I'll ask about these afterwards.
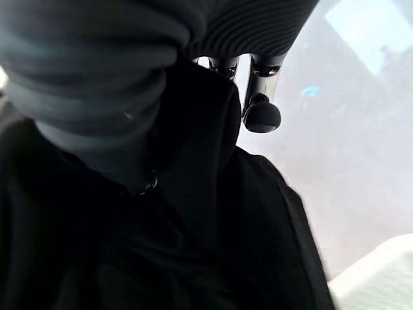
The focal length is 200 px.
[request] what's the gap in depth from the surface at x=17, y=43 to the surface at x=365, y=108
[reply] about 0.284 meters
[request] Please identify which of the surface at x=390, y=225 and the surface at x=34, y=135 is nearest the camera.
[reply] the surface at x=34, y=135
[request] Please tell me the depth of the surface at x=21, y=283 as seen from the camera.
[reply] about 0.065 meters
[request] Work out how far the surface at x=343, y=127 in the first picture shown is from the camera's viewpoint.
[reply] about 0.345 meters
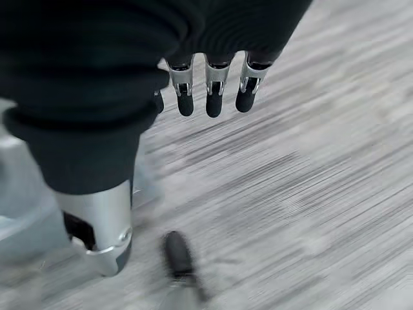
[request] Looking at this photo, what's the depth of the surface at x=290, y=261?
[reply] about 0.501 meters
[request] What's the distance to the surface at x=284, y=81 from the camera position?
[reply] about 0.670 meters
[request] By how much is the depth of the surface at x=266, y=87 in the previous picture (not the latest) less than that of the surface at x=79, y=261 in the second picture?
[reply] 0.384 meters
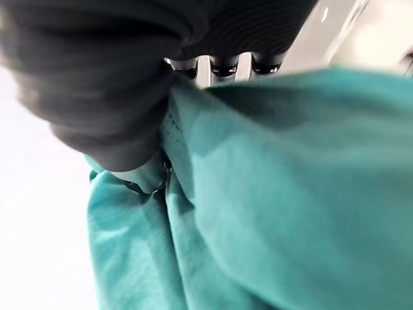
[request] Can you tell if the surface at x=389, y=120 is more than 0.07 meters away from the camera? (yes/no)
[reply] yes
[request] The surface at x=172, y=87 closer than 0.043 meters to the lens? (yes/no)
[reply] no
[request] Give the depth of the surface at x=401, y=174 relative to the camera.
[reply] about 0.082 meters
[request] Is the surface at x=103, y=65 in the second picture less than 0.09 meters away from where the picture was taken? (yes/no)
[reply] yes
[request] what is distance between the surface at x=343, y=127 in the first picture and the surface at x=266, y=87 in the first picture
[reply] about 0.312 meters
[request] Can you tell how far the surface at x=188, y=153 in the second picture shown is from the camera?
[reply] about 0.603 meters
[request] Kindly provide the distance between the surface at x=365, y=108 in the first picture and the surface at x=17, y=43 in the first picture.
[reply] about 0.424 meters
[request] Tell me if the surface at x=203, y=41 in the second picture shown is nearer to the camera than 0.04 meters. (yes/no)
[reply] no
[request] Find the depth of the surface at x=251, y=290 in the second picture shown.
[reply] about 0.485 meters
